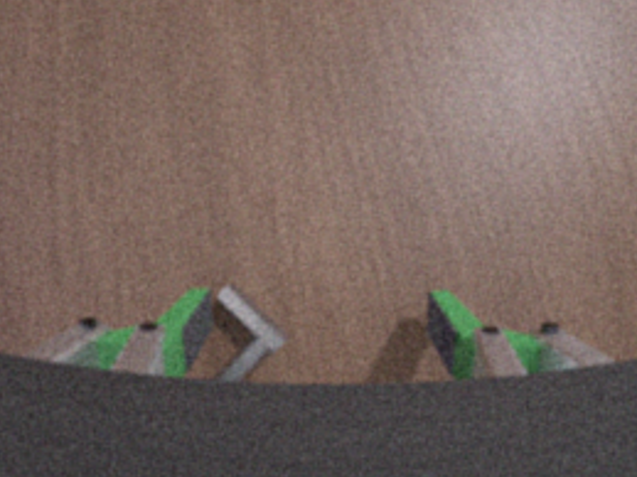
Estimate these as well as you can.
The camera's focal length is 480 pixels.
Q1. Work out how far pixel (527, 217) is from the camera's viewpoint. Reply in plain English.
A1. 152 millimetres or so.

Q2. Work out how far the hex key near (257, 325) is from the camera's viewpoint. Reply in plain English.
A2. 137 millimetres or so.

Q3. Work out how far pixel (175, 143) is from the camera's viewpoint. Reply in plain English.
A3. 153 millimetres or so.

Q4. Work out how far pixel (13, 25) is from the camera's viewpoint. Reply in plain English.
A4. 160 millimetres or so.

